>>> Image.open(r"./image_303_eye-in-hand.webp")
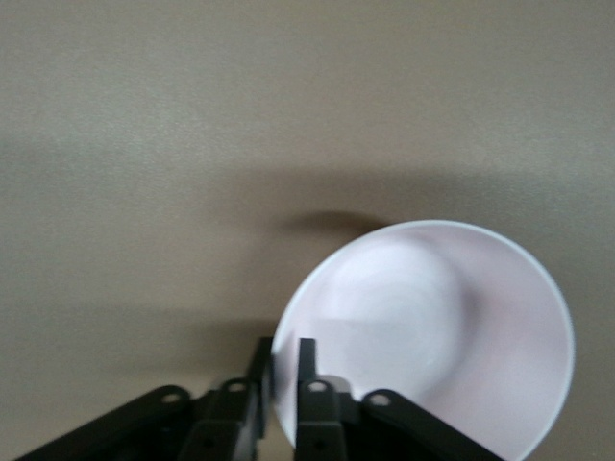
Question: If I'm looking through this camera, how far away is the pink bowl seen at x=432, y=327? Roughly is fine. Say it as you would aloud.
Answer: eighteen centimetres

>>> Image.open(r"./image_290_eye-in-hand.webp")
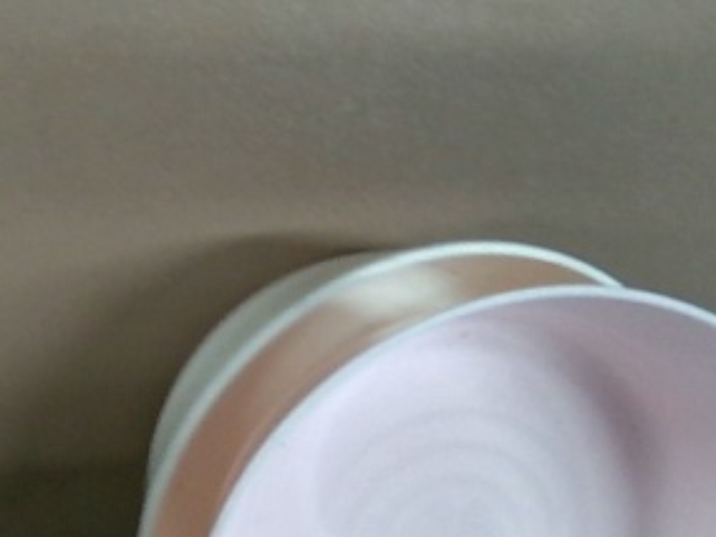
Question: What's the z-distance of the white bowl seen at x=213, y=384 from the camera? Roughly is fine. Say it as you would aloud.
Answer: seventeen centimetres

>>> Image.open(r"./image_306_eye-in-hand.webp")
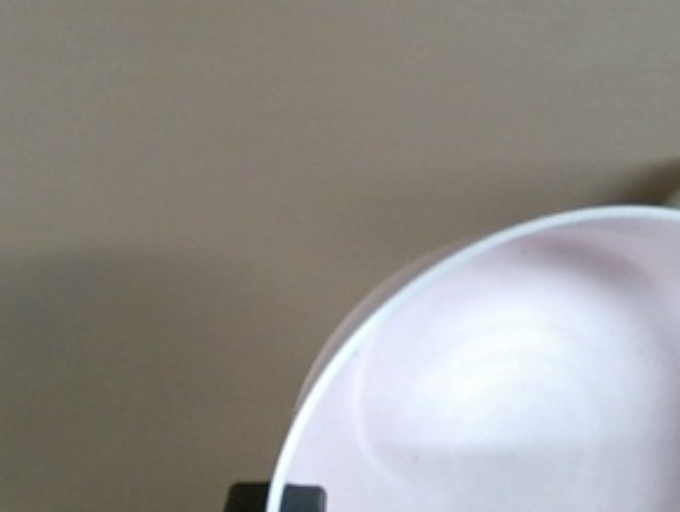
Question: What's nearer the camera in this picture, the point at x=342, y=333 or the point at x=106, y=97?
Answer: the point at x=342, y=333

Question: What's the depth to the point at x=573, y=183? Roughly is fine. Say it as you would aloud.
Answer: thirty-nine centimetres

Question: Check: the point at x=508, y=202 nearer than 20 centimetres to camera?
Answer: no

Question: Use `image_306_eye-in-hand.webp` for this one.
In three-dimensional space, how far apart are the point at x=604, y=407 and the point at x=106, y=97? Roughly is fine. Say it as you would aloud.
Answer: twenty-four centimetres

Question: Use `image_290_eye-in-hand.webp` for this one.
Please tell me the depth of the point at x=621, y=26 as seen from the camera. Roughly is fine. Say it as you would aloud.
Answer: twenty-two centimetres

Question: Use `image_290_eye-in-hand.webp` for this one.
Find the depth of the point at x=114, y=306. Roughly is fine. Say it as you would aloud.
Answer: nineteen centimetres

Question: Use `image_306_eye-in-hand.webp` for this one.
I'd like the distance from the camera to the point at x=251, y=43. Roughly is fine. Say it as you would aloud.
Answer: thirty-six centimetres

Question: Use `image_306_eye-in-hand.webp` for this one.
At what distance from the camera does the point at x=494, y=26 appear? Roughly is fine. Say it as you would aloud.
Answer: thirty-seven centimetres

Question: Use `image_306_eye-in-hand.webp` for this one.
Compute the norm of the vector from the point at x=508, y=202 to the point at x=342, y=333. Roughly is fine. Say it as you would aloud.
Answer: twenty-two centimetres

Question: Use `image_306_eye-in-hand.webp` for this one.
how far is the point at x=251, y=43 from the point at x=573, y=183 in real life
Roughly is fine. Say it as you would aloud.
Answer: fifteen centimetres

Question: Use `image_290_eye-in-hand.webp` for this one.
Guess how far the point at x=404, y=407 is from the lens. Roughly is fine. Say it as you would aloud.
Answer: eighteen centimetres

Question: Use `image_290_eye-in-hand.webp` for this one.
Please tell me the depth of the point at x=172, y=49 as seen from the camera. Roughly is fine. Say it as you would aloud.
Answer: nineteen centimetres

